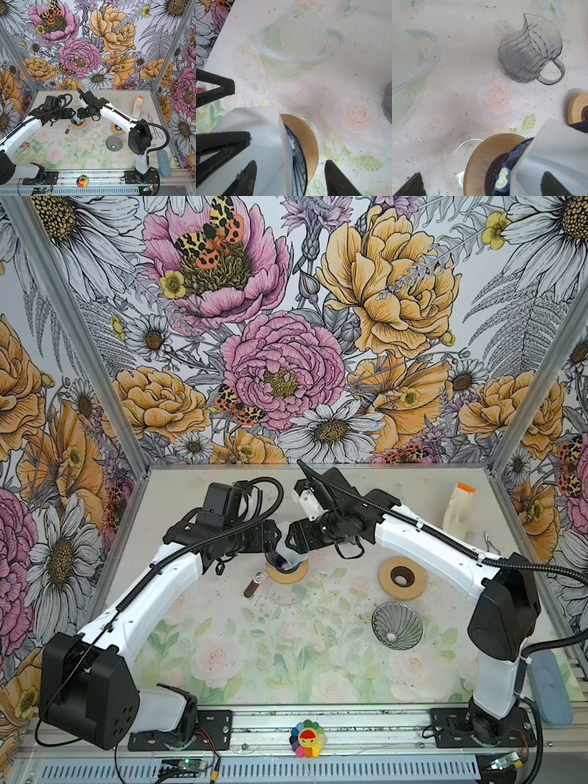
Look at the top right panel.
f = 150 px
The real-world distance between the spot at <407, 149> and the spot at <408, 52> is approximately 15.7cm.
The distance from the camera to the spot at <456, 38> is 30.5cm.
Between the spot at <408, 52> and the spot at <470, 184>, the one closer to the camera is the spot at <470, 184>.
